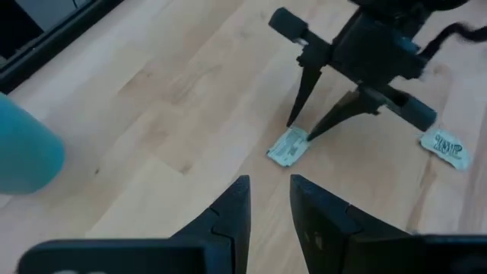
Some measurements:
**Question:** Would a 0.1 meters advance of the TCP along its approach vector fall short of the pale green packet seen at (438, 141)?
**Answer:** yep

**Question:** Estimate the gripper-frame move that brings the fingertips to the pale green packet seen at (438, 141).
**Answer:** right by 0.22 meters; down by 0.05 meters; forward by 0.18 meters

